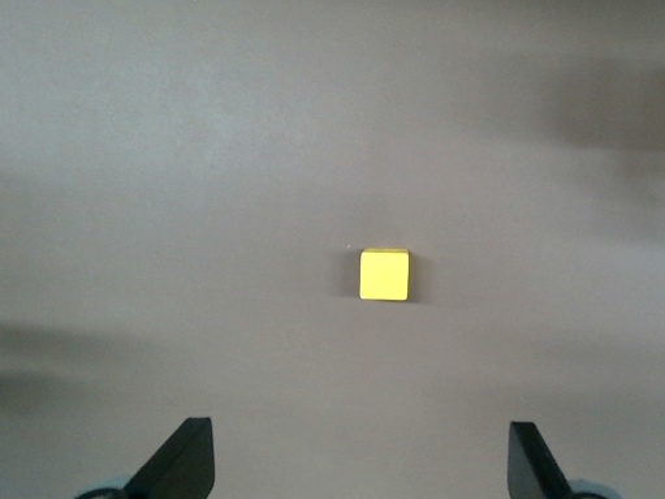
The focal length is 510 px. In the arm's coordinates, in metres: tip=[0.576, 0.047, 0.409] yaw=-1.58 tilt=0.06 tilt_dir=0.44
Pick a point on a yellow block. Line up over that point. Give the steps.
Yellow block: at (385, 267)
Going straight down, the gripper lands at: (394, 287)
Error right in the image ≈ -0.009 m
Error up in the image ≈ 0.021 m
Image right, in the arm's axes = (cos(yaw), sin(yaw)) = (cos(-1.58), sin(-1.58)) = (-0.009, -1.000)
Image up, in the arm's axes = (-sin(yaw), cos(yaw)) = (1.000, -0.009)
Move = error right * image right + error up * image up = -0.009 * (-0.009, -1.000) + 0.021 * (1.000, -0.009) = (0.021, 0.009) m
Target = tip + move = (0.576, 0.047) + (0.021, 0.009) = (0.597, 0.056) m
Length of the move = sqrt(0.021^2 + 0.009^2) = 0.023 m
Lined up before moving (within 0.02 m)? 0.023 >= 0.02, so no
